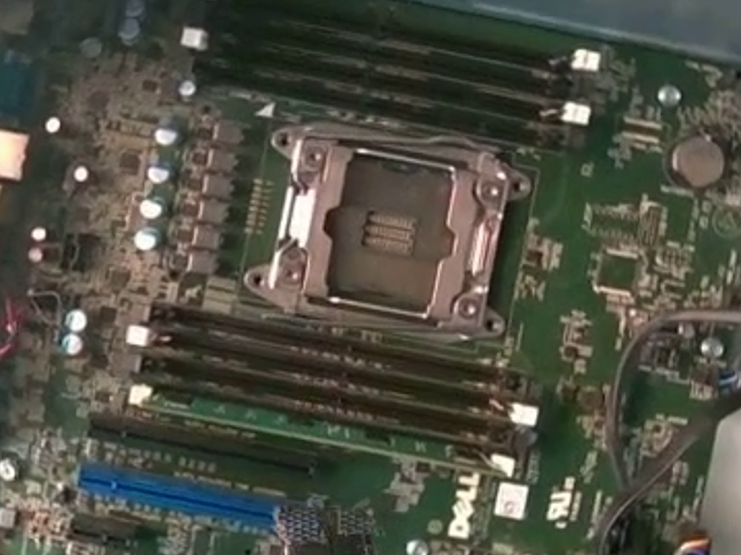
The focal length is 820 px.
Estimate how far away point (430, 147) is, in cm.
32.1
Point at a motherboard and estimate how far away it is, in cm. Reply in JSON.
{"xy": [339, 246], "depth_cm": 32.0}
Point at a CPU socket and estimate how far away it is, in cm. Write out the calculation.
Location: (389, 234)
Edge pixels: (284, 211), (495, 246)
Size in pixels = √((495 - 284)² + (246 - 211)²) = 214 px
Real size ≈ 8.4 cm
Distance = focal length × real size / size in pixels = 820 × 8.4 / 214 = 32.2 cm
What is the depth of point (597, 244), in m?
0.322
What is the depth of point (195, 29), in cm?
30.6
